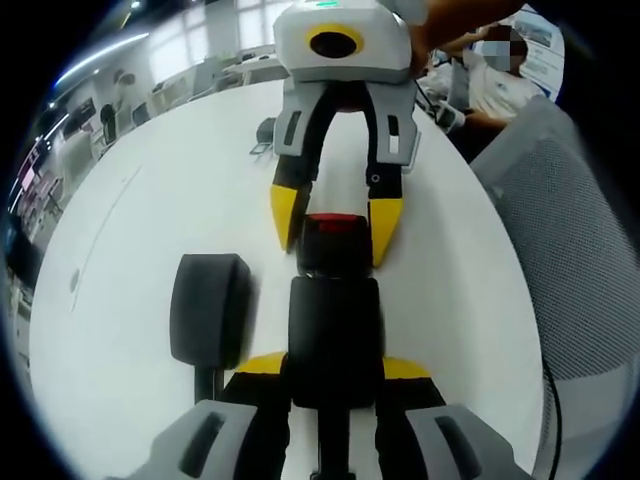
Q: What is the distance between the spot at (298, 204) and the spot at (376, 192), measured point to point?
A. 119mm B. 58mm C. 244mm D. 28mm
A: B. 58mm
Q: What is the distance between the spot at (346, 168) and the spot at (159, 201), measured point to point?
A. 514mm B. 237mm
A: B. 237mm
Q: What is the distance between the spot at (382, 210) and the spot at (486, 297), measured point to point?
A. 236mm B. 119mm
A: B. 119mm
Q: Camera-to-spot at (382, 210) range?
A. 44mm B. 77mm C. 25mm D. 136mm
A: D. 136mm
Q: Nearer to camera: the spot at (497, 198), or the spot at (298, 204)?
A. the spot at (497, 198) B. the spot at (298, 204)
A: B. the spot at (298, 204)
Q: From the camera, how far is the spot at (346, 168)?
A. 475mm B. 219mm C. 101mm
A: B. 219mm
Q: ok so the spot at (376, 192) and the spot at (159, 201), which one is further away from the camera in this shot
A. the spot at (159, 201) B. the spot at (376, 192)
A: A. the spot at (159, 201)
